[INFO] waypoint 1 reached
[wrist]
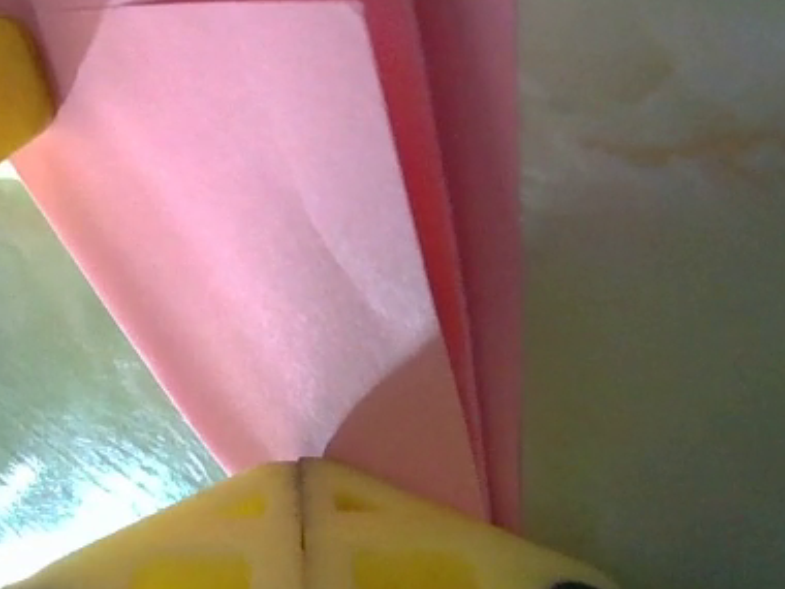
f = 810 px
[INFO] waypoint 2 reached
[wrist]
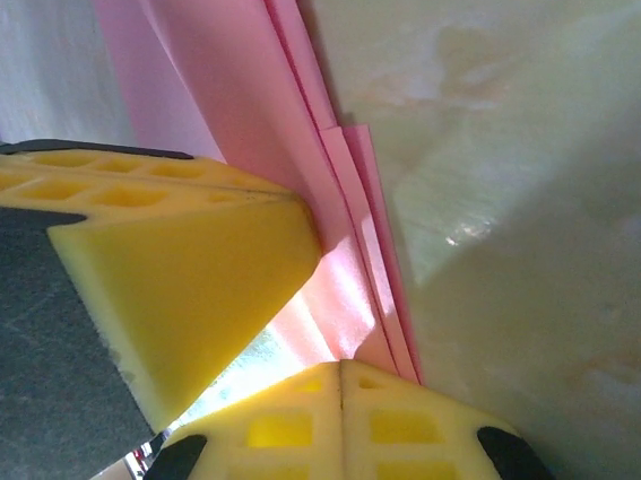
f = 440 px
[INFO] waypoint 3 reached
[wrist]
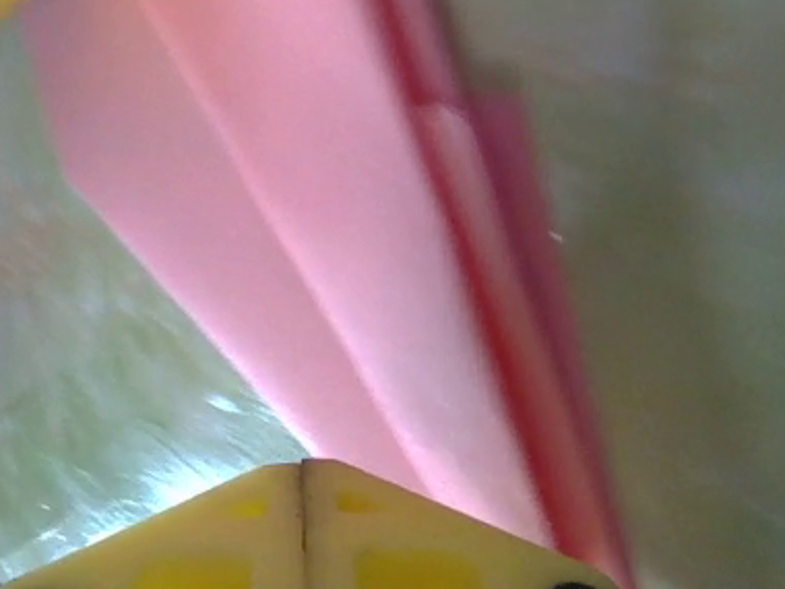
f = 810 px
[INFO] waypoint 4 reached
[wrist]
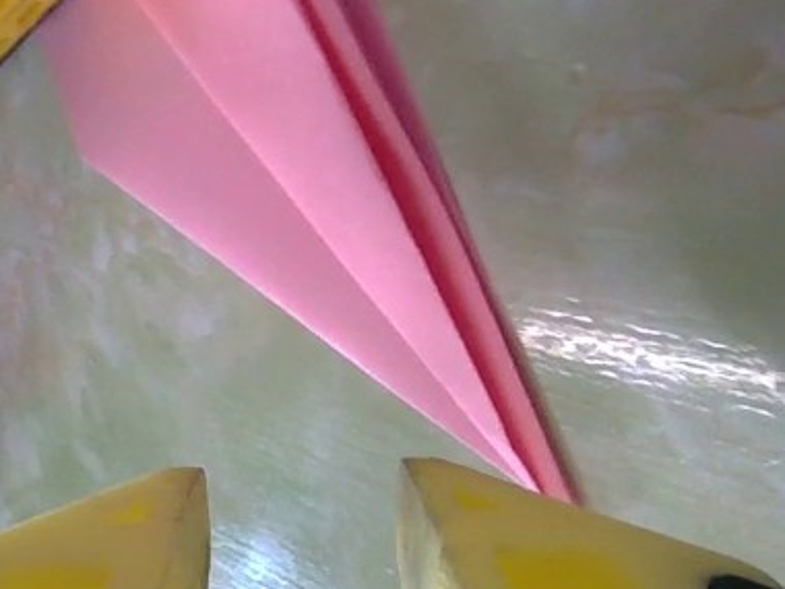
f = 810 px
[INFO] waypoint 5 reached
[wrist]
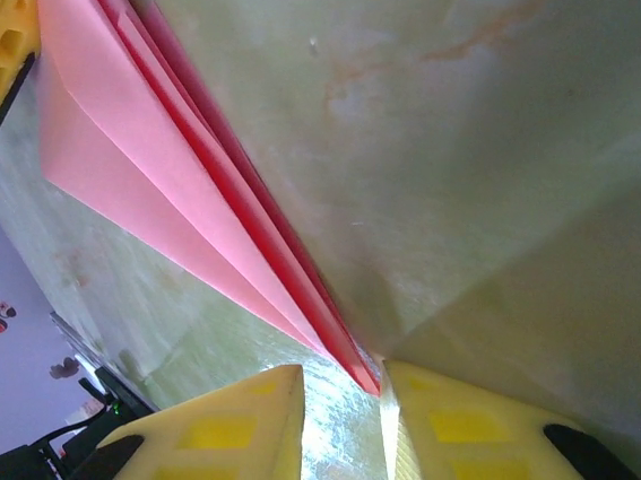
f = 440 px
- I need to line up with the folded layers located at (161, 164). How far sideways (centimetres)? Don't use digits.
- left by five centimetres
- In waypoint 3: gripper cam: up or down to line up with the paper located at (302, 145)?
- up
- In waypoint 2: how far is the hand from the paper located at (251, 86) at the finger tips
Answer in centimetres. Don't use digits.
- six centimetres
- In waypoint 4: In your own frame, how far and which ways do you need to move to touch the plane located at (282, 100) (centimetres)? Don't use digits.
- left by zero centimetres; up by two centimetres; forward by seven centimetres
